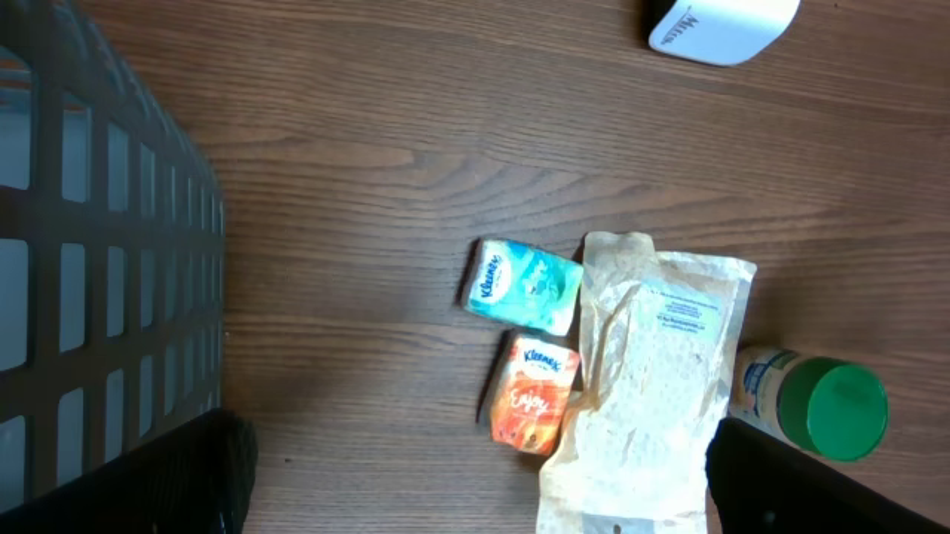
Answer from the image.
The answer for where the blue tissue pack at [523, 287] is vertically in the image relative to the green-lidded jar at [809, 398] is up.
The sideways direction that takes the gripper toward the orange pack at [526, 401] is right.
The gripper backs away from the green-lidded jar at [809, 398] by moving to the left.
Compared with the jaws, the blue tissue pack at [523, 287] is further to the right in the image.
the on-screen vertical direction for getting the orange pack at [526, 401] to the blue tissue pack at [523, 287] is up
